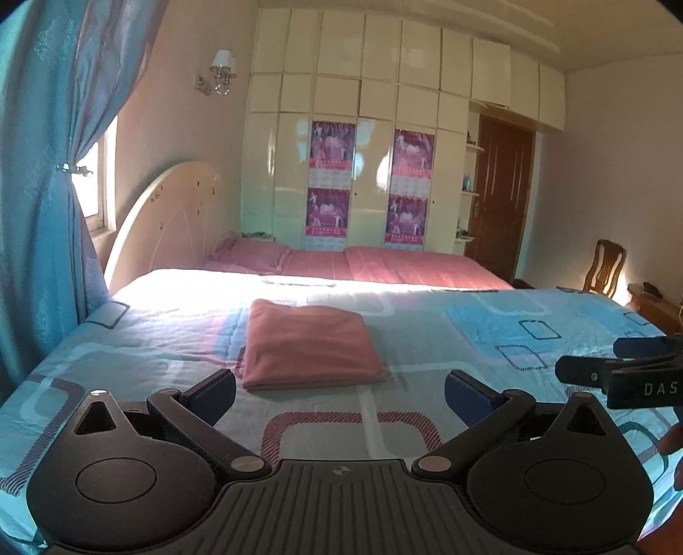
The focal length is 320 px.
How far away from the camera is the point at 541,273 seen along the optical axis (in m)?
3.330

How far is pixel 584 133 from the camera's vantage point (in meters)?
2.354

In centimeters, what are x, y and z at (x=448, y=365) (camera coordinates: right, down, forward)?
(19.0, 11.4, 54.1)

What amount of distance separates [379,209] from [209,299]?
2.468m

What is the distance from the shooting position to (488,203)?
10.900 feet

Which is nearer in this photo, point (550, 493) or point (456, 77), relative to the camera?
point (550, 493)

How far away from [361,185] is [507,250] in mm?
2093

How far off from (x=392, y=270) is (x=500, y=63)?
262.3cm

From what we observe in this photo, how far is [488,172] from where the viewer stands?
316.5 centimetres

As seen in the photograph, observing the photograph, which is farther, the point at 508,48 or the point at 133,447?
the point at 508,48

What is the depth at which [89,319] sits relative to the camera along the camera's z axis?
1.744ft

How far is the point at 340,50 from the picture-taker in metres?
2.190

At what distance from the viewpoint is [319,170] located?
2.727 metres

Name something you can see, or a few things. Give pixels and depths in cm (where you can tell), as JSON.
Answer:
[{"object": "blue curtain", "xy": [46, 192]}, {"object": "pink garment", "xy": [309, 346], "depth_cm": 49.8}, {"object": "brown door", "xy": [499, 197], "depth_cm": 331.4}, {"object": "wooden chair", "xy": [605, 265], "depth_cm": 232.2}, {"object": "wardrobe", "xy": [363, 149], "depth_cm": 268.8}, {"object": "blue patterned bedspread", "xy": [490, 324], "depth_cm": 75.6}]

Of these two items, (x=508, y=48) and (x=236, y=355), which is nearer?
(x=236, y=355)

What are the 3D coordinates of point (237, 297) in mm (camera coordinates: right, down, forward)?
(-261, -9, 780)

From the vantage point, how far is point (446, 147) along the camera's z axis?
275.8 cm

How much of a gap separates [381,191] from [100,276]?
2662 mm
